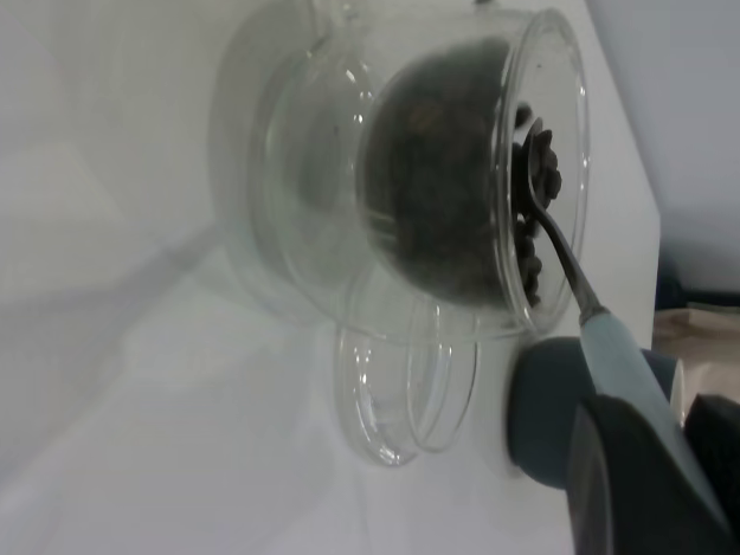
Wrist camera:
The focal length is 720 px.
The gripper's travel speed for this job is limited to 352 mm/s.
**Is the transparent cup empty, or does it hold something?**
It holds small dark pieces.

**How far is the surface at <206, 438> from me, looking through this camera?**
From the viewpoint of this photo, the surface at <206, 438> is 21.0 centimetres away.

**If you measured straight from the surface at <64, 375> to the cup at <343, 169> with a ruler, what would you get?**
The actual distance between the surface at <64, 375> and the cup at <343, 169> is close to 12.8 centimetres.

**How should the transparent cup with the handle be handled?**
It should be gripped gently and kept upright, as it appears to be made of glass and could break or spill.

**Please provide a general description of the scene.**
A transparent double-walled cup with a handle stands on a white surface and contains small dark pieces. A spoon with a pale blue handle, held by black gripper fingers, reaches into the cup. A dark blue-green cup is visible nearby.

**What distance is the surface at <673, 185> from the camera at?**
The surface at <673, 185> is at a depth of 86.8 centimetres.

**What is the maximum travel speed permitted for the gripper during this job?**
The maximum permitted travel speed is 352 mm/s.

